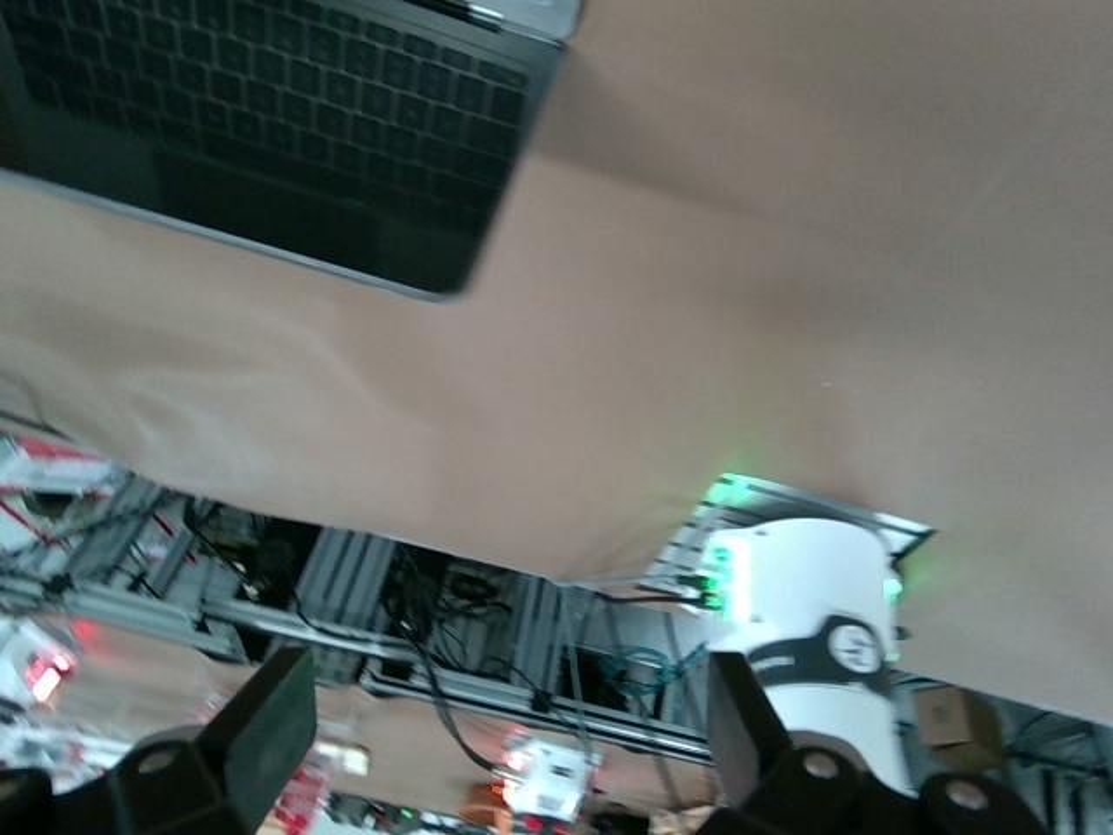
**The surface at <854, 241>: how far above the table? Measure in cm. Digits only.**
0.0

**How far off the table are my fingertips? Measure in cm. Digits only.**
29.1

